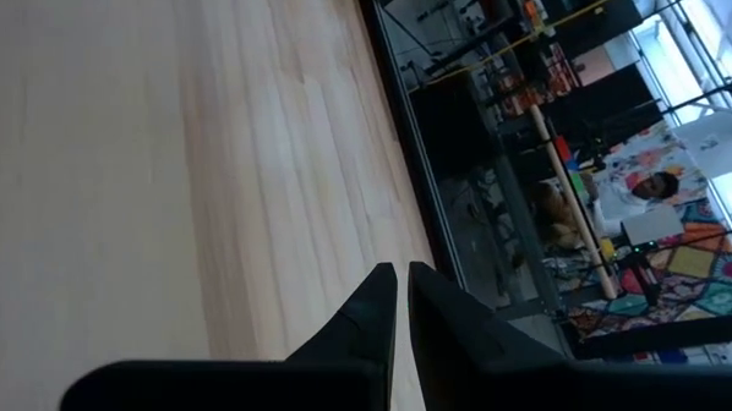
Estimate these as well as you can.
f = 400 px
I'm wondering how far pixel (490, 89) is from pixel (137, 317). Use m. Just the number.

2.869

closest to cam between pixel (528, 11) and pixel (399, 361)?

pixel (399, 361)

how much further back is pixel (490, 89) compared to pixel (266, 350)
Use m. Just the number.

2.532

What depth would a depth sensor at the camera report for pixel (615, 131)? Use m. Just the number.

2.810

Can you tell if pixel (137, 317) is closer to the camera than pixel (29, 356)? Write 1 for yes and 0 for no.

0

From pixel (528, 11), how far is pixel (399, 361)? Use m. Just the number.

2.815

